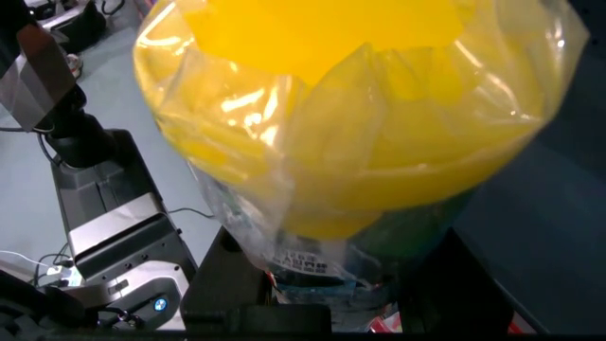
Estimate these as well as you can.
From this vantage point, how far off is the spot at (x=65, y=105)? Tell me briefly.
The range from the camera to the spot at (x=65, y=105) is 45.7 cm.
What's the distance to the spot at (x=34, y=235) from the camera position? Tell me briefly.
The z-distance from the camera to the spot at (x=34, y=235) is 143.3 cm.
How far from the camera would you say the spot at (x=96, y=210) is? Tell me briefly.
In this image, the depth of the spot at (x=96, y=210) is roughly 49.6 cm.
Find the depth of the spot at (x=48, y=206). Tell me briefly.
The z-distance from the camera to the spot at (x=48, y=206) is 151.9 cm.
